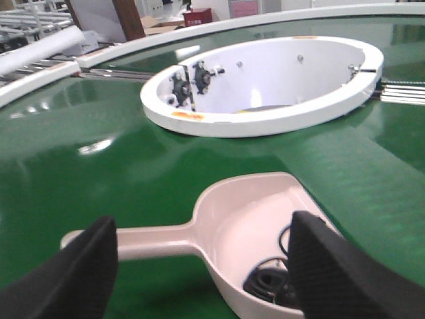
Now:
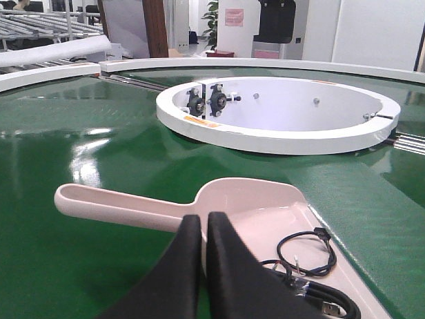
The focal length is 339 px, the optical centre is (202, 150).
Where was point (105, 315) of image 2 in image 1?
on the gripper
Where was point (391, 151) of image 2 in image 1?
[380, 106]
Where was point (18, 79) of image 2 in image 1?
[1, 97]
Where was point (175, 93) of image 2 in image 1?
[158, 84]
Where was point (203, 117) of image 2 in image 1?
[191, 100]
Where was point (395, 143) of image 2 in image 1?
[382, 96]
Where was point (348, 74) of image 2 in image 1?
[330, 17]
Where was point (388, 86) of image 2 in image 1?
[371, 23]
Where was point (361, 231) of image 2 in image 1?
[355, 206]
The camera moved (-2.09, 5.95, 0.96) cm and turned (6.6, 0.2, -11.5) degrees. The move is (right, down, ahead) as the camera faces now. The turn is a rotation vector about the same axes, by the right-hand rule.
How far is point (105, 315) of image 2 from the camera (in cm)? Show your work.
In image 1: it moves with the camera, so can't triangulate
Depth ≈ 6.3 cm
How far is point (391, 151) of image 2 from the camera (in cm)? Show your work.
In image 1: (380, 106)
Lens distortion: small
With the camera's turn undone = (380, 106) rotated by (-6.6, -0.2, 11.5) degrees = (379, 181)
Disparity in y = 181 - 151 = 30 px
Pixels from centre = 181 - 150 = 31 px
Depth = (focal length · move down - pixels from centre · move ahead) / disparity = (339 · 5.95 - 31 · 0.96) / 30 = (2017.05 - 29.76) / 30 = 1987.29 / 30 = 66.2 cm
